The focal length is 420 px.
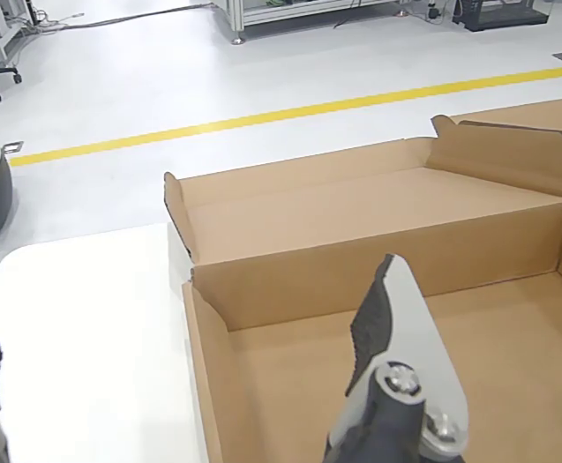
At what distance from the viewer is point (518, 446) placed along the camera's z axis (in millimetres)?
300

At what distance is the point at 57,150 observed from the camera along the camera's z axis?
6.240 feet

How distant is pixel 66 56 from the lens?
9.472ft

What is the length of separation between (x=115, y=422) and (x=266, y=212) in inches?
9.81

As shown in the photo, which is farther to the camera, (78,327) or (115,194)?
(115,194)

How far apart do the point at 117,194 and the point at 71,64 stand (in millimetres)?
1742

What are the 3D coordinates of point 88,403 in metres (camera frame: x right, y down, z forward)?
(-0.150, 0.139, 0.310)

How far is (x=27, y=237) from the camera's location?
56.31 inches

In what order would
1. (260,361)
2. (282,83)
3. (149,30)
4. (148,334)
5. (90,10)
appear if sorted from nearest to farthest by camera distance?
(260,361) < (148,334) < (282,83) < (149,30) < (90,10)

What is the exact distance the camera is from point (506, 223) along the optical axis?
38.5cm

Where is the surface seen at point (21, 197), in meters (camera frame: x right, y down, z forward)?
(-1.101, -0.153, 1.622)

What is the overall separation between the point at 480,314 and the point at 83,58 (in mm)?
3174

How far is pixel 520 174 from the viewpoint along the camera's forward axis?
0.444 meters

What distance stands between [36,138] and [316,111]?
1.421 meters

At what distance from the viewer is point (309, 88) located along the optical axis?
7.474ft

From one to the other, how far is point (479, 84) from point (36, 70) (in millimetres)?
2710

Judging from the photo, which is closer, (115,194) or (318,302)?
(318,302)

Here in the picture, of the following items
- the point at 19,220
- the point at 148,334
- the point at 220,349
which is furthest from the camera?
the point at 19,220

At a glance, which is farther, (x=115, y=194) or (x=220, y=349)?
(x=115, y=194)

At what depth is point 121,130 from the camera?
201.1 centimetres

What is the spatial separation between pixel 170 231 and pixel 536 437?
0.354 meters

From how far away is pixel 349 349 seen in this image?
349mm

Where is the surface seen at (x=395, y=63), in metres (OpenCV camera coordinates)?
(0.591, -0.886, 2.459)
